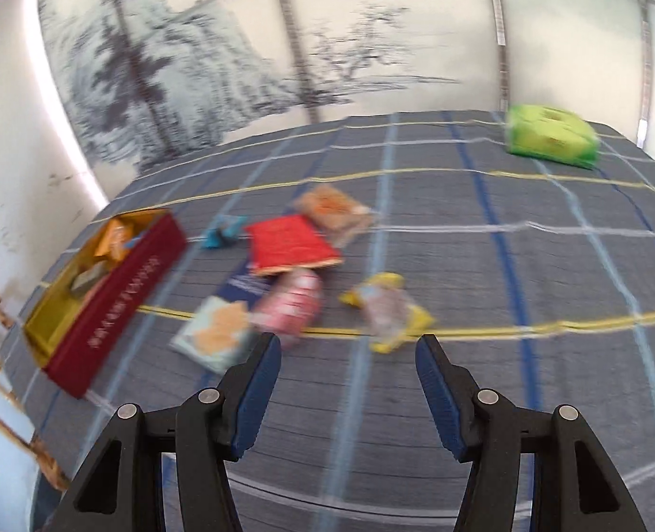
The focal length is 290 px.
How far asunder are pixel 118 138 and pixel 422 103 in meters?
1.005

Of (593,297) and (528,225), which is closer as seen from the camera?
(593,297)

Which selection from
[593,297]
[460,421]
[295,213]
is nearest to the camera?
[460,421]

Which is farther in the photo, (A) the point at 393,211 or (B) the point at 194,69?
(B) the point at 194,69

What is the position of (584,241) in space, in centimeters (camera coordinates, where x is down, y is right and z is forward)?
(-2.1, 22.8, 18.5)

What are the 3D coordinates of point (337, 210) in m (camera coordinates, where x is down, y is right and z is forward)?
(-0.052, 0.009, 0.271)

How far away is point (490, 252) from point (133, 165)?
113.5 centimetres

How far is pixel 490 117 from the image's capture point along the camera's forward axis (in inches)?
17.53

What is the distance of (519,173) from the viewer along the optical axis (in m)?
0.283

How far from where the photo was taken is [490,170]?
0.299 m

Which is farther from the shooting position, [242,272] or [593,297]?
[242,272]

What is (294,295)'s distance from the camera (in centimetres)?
18.2

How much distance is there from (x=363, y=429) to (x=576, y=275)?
19.4 cm

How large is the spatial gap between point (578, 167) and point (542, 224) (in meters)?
0.180

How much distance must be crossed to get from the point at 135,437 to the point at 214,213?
1.147 feet

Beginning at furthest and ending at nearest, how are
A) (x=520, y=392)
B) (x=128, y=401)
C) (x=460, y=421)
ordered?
(x=128, y=401)
(x=520, y=392)
(x=460, y=421)

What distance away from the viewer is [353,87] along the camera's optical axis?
62.7cm

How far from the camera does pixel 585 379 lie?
0.114 meters

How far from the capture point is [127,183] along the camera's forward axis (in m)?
0.923

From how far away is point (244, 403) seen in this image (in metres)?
0.076

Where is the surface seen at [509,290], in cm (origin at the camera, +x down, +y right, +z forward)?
(1.8, 12.8, 17.8)

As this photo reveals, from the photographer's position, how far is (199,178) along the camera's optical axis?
0.512m

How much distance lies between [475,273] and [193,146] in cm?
89.8
